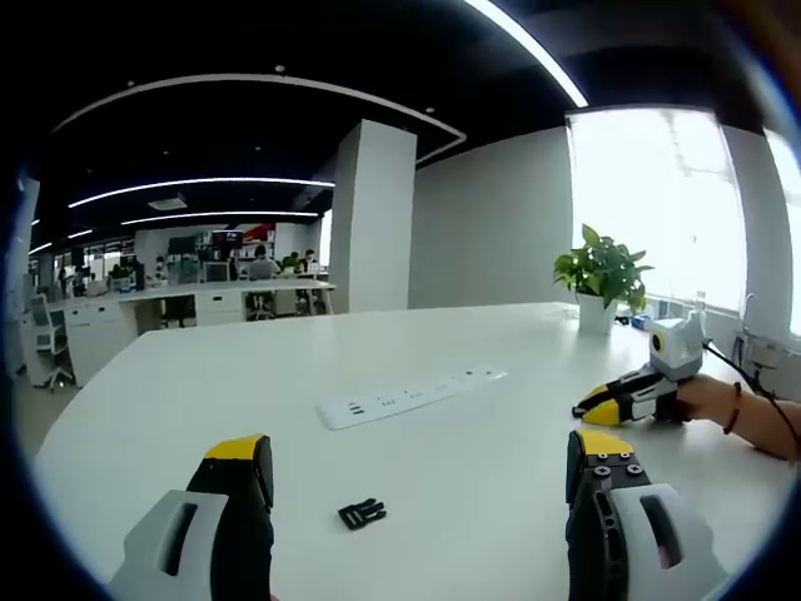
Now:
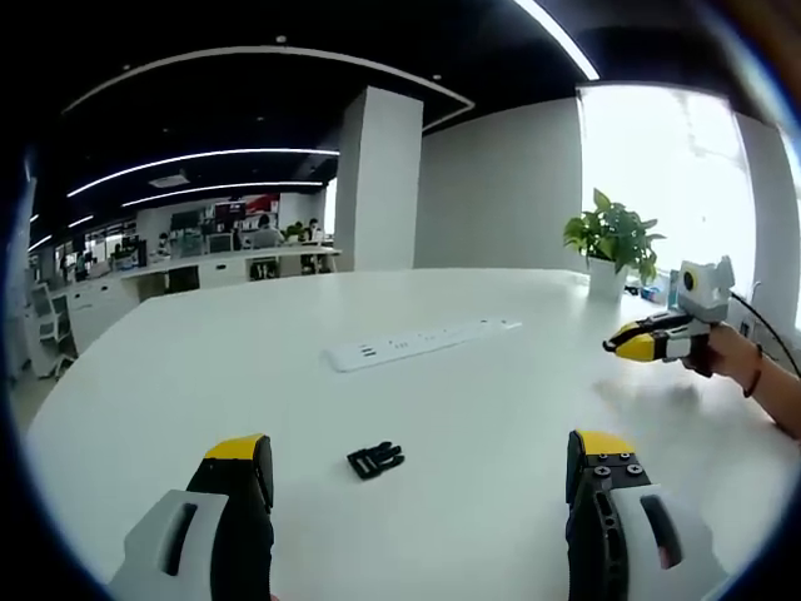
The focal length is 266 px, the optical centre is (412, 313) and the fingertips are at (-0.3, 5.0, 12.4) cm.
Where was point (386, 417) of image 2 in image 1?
[374, 474]
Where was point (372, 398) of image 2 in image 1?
[360, 456]
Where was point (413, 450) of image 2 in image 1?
[395, 505]
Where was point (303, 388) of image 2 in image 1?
[298, 444]
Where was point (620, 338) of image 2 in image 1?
[589, 402]
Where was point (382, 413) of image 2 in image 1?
[371, 471]
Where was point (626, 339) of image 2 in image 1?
[594, 405]
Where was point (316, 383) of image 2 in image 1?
[309, 439]
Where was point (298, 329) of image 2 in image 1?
[292, 381]
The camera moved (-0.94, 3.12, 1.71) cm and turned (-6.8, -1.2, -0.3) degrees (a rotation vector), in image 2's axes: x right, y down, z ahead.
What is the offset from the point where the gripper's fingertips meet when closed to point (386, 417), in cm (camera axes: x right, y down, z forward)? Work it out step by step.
In image 1: (374, 474)
Lens distortion: too large to triangulate
Estimated depth ≈ 18.5 cm
Right of the camera ≈ -1.9 cm
Down from the camera ≈ 7.7 cm
Offset = (right, down, depth) - fingertips = (-1.9, 7.7, 18.5) - (-0.3, 5.0, 12.4) = (-1.6, 2.7, 6.1) cm
Would closing now pinch that exact spot? no
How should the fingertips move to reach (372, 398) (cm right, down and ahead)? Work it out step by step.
In image 1: (360, 456)
Lens distortion: too large to triangulate
Estimated depth ≈ 20.7 cm
Right of the camera ≈ -3.3 cm
Down from the camera ≈ 6.9 cm
Offset = (right, down, depth) - fingertips = (-3.3, 6.9, 20.7) - (-0.3, 5.0, 12.4) = (-3.0, 1.9, 8.3) cm
Would closing now pinch that exact spot? no
